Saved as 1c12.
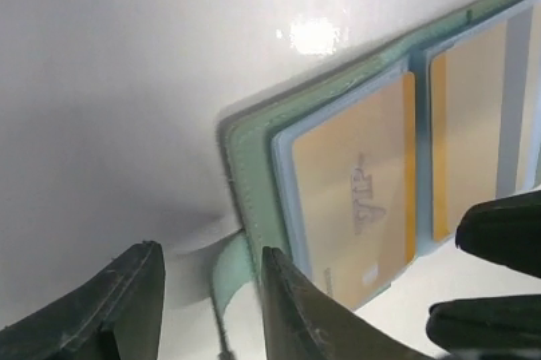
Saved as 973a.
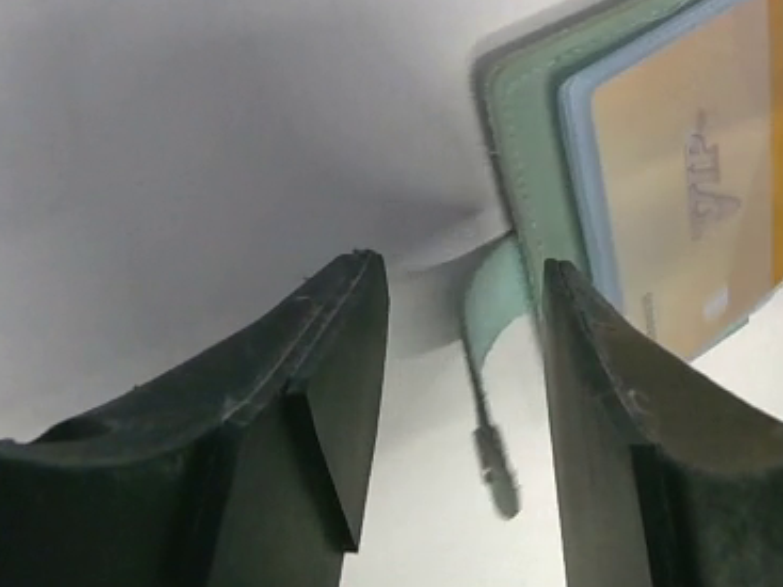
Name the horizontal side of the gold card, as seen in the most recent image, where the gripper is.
Left.
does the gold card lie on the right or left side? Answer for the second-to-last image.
Right.
